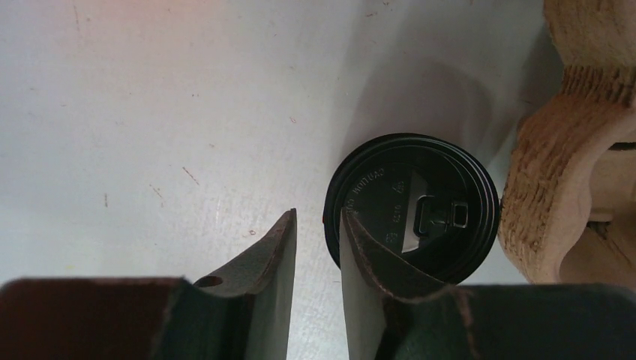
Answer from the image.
**Question:** I want to know how far the brown cardboard holder at <577, 149> is from the camera. (Unit: cm)
**Answer:** About 12 centimetres from the camera.

**Question:** How far away does the spot at <520, 78> sit from the point where this was shot, in cm?
**Answer:** Around 18 centimetres.

**Question:** Let me know the depth of the spot at <102, 241>. (Unit: cm)
**Answer:** The camera is 24 centimetres from the spot at <102, 241>.

**Question:** whats closer to the camera the spot at <24, 63> or the spot at <618, 102>
**Answer:** Looks like the spot at <618, 102>.

**Question:** Tell me if the spot at <565, 271> is nearer to the camera than 20 centimetres.
**Answer:** Yes.

**Question:** At what distance from the camera does the spot at <589, 34> appear, in cm?
**Answer:** It's roughly 12 centimetres from the lens.

